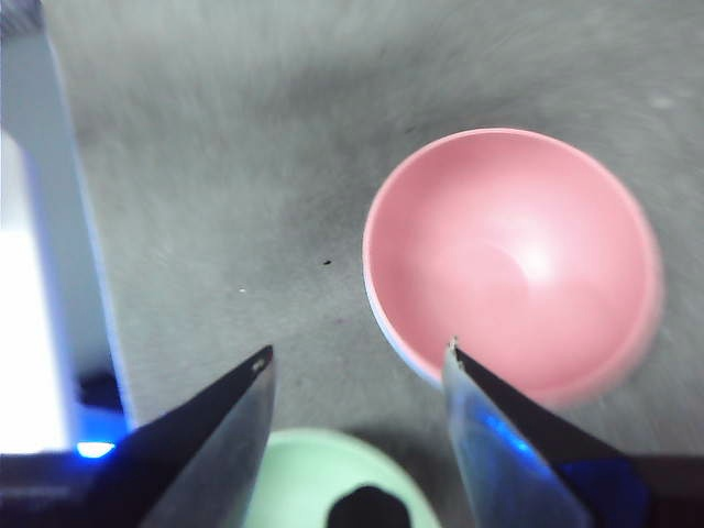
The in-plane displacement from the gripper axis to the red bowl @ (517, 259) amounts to 10.6 cm right and 4.6 cm down.
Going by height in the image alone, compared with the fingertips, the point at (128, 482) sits lower.
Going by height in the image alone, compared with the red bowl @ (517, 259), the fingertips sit lower.
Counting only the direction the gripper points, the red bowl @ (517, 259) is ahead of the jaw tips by 19.6 cm.
